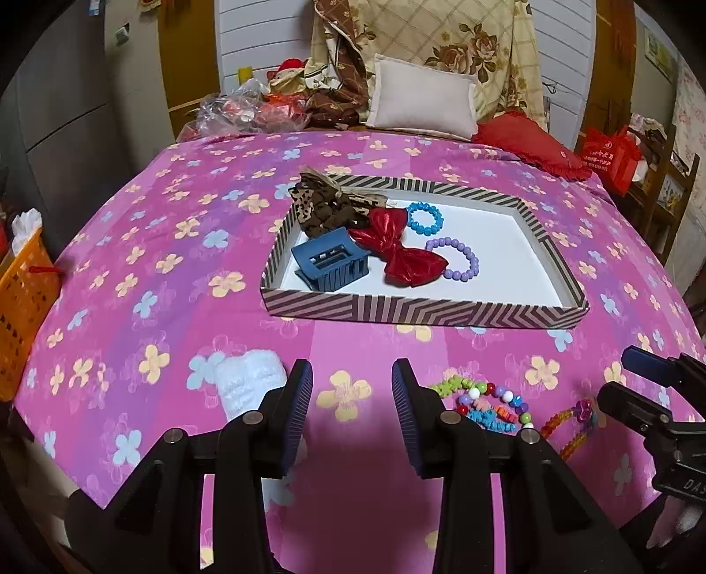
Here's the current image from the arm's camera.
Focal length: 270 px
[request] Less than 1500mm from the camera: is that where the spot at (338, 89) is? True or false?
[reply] true
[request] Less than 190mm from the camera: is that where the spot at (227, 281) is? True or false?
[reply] false
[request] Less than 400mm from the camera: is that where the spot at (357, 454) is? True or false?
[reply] true
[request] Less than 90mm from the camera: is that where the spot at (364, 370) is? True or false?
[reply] false
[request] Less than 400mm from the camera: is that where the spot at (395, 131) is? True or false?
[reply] false
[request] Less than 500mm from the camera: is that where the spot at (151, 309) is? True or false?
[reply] true
